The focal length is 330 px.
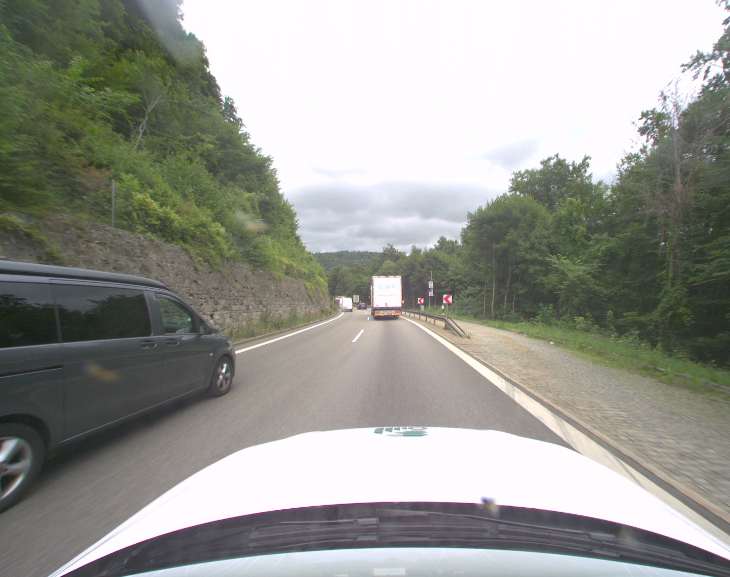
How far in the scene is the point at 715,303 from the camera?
50.8 ft

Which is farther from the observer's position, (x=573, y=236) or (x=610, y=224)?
(x=610, y=224)

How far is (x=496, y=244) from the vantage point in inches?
1343

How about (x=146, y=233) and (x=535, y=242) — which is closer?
(x=146, y=233)

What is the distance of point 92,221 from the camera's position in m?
9.87

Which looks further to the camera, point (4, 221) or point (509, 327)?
point (509, 327)

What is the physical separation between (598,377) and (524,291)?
24133 mm

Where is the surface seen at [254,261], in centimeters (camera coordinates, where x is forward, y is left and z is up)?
(2274, 730, 173)

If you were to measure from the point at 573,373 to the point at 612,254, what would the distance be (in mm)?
20655

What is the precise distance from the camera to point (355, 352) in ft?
34.4

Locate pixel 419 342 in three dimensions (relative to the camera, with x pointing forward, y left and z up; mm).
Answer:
(12556, -2145, -2092)

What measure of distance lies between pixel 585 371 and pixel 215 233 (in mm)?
16245

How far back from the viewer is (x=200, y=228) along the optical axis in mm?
14990

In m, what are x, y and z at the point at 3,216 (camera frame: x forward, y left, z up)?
(7.43, 7.24, 1.41)

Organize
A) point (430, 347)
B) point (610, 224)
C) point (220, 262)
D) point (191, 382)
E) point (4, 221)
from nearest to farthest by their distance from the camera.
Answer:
point (191, 382)
point (4, 221)
point (430, 347)
point (220, 262)
point (610, 224)

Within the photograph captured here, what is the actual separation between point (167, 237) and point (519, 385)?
13.4 m

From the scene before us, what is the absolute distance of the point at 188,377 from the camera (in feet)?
16.0

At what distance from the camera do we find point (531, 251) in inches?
1092

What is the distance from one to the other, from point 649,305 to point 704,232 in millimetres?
6199

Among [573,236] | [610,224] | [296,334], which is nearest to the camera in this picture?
[296,334]

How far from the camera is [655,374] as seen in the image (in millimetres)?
7381

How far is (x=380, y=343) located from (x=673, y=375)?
8.88 metres

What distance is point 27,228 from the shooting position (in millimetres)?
7875
